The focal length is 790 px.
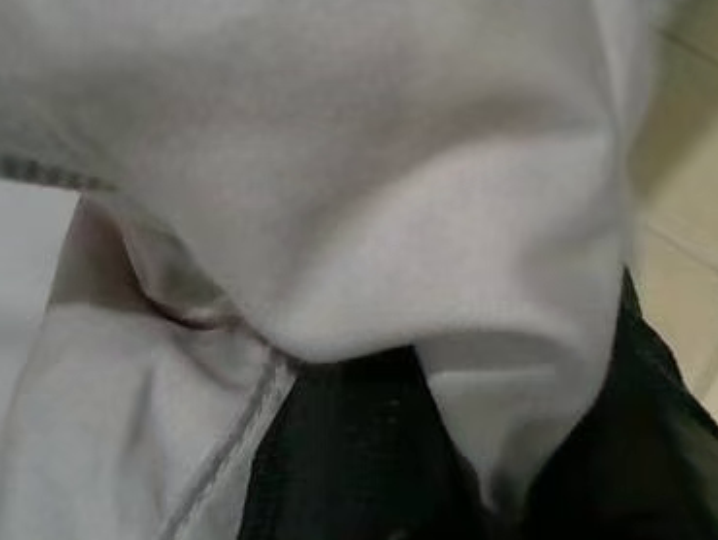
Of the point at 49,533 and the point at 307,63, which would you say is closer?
the point at 307,63

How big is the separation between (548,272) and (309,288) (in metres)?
0.018

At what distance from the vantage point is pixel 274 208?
61mm

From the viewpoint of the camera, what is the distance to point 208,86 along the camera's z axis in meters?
0.061

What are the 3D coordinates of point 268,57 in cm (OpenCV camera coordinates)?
(-0.7, -1.6, 5.9)

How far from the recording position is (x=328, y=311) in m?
0.061

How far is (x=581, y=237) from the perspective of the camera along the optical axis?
59 millimetres

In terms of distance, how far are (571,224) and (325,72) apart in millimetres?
22

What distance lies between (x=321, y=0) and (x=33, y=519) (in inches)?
2.79

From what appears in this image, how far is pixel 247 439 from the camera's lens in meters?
0.085

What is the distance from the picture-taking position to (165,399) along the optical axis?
9.2 centimetres

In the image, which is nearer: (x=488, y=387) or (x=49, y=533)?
(x=488, y=387)

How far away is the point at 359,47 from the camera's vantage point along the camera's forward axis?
0.193ft

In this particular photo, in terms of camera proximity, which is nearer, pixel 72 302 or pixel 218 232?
pixel 218 232

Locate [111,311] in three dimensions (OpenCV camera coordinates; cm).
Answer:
(-3.2, 0.5, 10.5)

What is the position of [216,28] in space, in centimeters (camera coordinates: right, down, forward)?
(-1.1, -1.9, 6.0)

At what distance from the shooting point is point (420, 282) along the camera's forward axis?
0.058m

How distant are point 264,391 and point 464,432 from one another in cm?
2.8

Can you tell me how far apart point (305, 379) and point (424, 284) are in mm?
14

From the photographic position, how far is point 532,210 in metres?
0.058
